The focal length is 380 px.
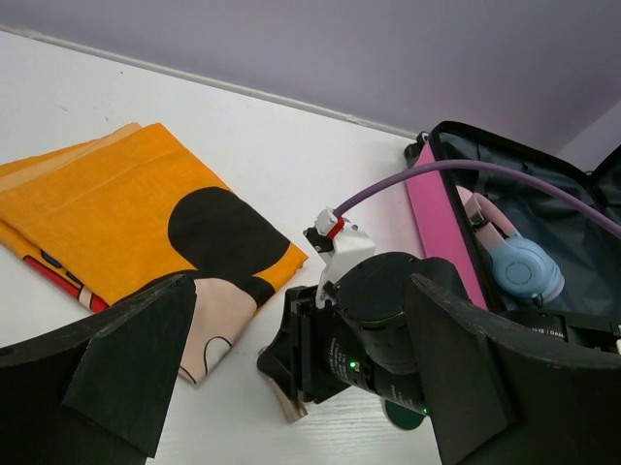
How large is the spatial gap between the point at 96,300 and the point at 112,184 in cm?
14.7

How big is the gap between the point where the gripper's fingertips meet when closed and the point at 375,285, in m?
0.087

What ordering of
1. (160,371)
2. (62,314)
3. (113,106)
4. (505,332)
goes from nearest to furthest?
(505,332) < (160,371) < (62,314) < (113,106)

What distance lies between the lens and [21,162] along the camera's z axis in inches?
16.63

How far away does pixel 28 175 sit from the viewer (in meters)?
0.411

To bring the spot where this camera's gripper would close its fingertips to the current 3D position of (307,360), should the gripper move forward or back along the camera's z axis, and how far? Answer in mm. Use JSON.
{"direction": "forward", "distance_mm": 152}

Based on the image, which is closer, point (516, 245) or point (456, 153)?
point (516, 245)

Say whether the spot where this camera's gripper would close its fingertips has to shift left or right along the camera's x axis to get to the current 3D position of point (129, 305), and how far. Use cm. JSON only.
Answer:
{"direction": "left", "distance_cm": 4.6}

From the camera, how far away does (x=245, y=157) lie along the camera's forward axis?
571 millimetres

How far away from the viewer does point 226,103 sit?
628 mm

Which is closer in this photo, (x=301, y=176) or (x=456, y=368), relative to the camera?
(x=456, y=368)

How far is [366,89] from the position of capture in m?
0.723

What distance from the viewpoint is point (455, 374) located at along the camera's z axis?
0.323 ft

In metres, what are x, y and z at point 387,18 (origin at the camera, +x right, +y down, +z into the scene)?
(0.122, -0.360, 0.617)

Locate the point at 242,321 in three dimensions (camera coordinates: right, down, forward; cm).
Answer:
(-7.6, 8.9, 40.5)

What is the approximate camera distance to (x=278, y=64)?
663mm

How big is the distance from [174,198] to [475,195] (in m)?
0.478

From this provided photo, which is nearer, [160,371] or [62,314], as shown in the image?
[160,371]

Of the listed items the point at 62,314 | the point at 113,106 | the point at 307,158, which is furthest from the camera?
the point at 307,158

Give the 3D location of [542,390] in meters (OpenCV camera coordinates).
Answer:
(0.037, 0.025, 0.061)

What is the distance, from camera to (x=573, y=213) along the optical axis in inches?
29.68

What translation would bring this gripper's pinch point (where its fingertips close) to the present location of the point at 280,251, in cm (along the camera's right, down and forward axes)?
(-3.4, 0.0, 31.9)

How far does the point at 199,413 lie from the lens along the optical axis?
354 mm

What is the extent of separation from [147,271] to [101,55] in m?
0.401

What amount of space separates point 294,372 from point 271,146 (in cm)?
39.2
